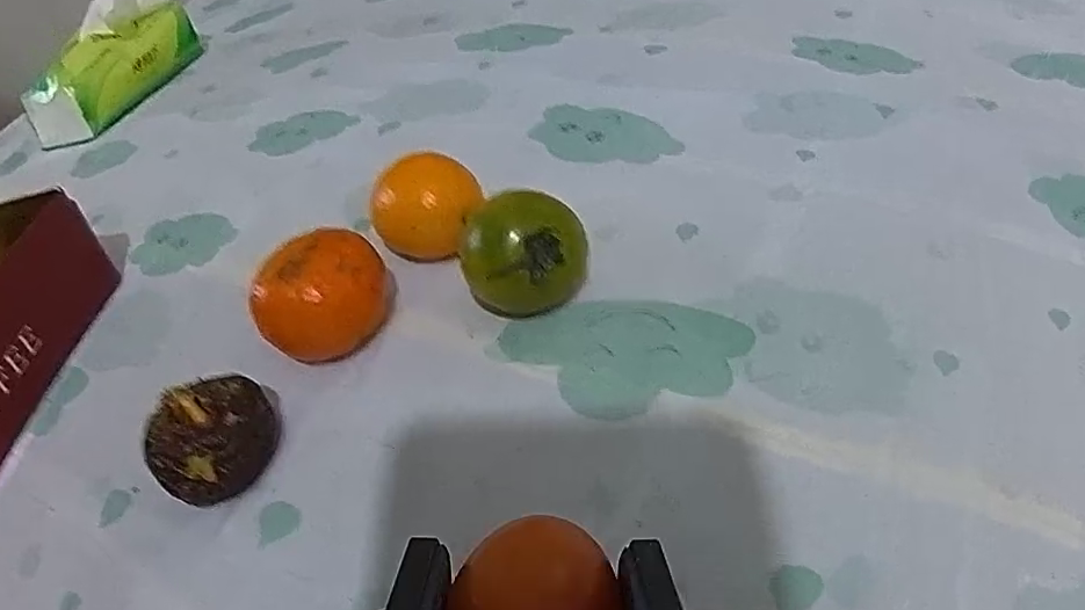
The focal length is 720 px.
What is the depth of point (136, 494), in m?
0.190
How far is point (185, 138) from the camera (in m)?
0.379
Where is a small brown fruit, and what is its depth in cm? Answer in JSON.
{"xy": [212, 435], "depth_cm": 17.2}
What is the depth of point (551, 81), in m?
0.319
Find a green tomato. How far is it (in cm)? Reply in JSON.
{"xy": [522, 241], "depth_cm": 18.9}
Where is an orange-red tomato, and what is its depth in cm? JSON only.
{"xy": [535, 608], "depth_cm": 10.4}
